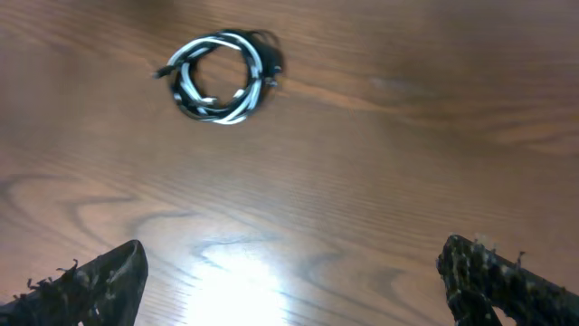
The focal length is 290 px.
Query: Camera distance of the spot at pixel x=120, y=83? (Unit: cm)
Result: I'd say 42.0 cm.
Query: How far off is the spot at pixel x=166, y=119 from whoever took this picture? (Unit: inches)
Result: Roughly 16.0 in from the viewpoint.
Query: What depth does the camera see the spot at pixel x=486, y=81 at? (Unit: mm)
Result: It's about 367 mm away.
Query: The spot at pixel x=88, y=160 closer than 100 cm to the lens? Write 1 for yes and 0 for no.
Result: 1
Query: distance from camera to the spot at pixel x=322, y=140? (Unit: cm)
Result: Looks like 38.2 cm.
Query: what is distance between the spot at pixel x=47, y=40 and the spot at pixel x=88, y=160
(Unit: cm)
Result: Estimated: 20.0 cm.
